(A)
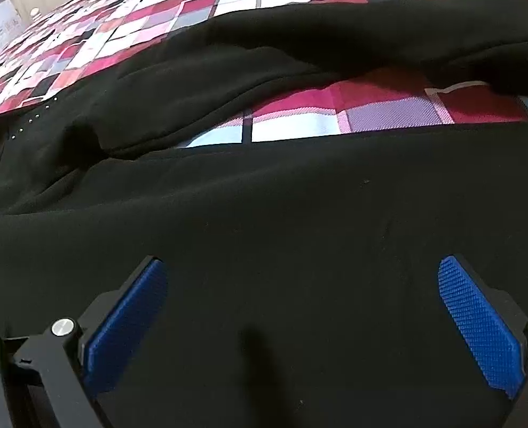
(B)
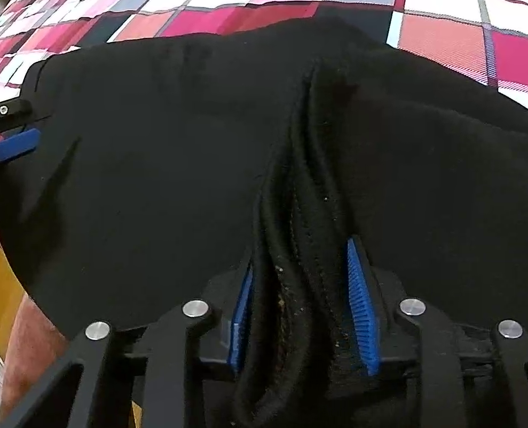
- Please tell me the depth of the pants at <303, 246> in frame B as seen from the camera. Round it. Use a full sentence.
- From the look of it, the pants at <303, 246> in frame B is 12 cm from the camera.
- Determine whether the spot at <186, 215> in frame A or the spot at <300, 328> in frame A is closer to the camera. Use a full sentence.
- Out of the spot at <186, 215> in frame A and the spot at <300, 328> in frame A, closest to the camera is the spot at <300, 328> in frame A.
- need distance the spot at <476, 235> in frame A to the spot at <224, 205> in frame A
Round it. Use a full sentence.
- The vector from the spot at <476, 235> in frame A to the spot at <224, 205> in frame A has a length of 13 cm.
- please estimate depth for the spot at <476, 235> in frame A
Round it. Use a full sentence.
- The camera is separated from the spot at <476, 235> in frame A by 14 cm.
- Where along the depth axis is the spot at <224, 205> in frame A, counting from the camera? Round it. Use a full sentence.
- Looking through the camera, the spot at <224, 205> in frame A is about 18 cm away.
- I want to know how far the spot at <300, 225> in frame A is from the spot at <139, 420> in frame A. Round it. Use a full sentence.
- The spot at <300, 225> in frame A and the spot at <139, 420> in frame A are 13 cm apart.
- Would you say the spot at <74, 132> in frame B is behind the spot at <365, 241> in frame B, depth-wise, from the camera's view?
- yes
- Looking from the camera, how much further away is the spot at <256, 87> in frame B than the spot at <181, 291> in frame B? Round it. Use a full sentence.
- With the spot at <181, 291> in frame B set to zero depth, the spot at <256, 87> in frame B sits at 3 cm.
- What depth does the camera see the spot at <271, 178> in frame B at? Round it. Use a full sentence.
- The image puts the spot at <271, 178> in frame B at a depth of 14 cm.
